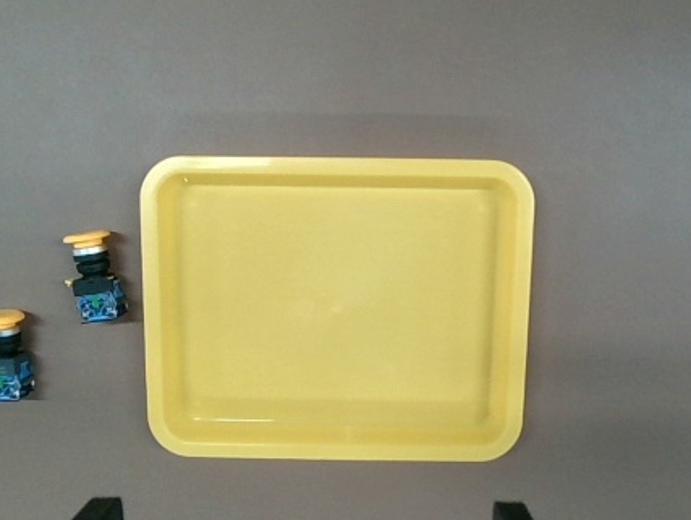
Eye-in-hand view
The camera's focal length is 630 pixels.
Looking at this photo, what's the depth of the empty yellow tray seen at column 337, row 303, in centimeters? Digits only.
56.9
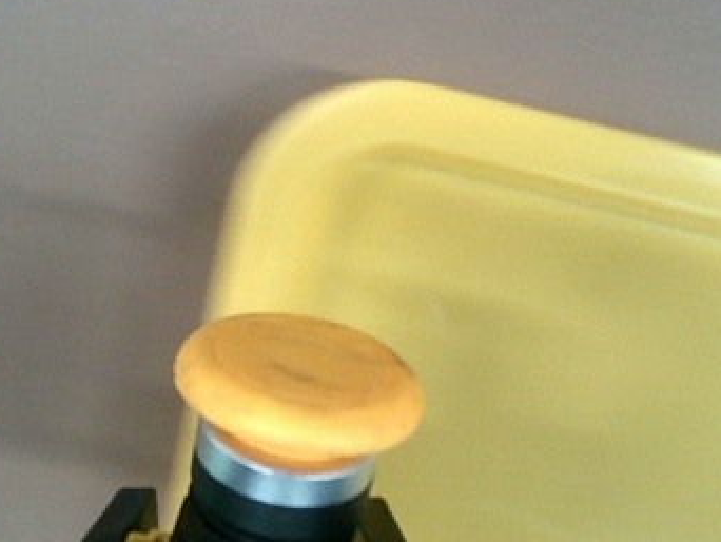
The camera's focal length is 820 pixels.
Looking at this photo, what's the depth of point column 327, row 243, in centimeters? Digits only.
22.0
